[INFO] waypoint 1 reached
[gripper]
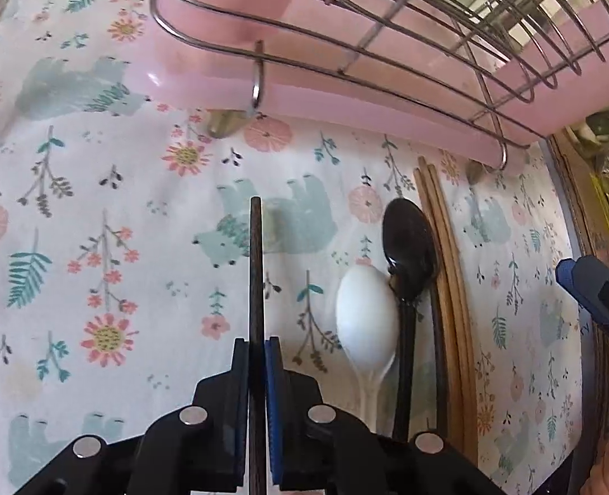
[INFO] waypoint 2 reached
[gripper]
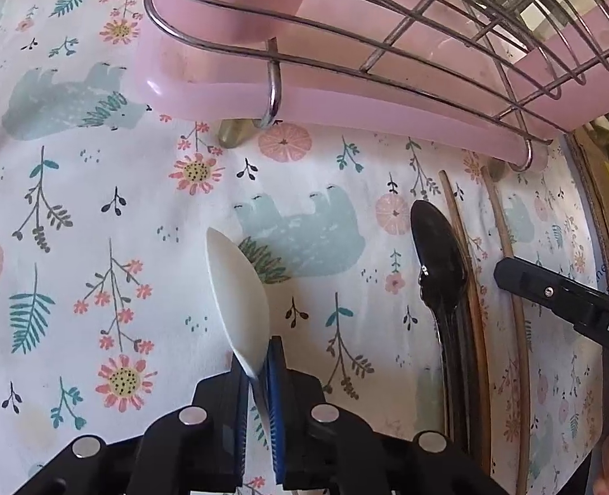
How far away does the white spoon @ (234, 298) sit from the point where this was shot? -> 4.3 inches.
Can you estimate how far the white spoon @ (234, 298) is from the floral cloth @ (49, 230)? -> 2.9 inches.
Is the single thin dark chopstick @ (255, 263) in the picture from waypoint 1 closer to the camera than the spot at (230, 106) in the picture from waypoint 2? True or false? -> False.
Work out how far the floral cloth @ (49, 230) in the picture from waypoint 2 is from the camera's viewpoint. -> 4.0 inches.
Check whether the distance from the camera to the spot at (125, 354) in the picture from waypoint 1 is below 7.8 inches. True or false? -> True.
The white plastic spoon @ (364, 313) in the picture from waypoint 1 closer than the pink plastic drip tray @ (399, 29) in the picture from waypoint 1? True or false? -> False.
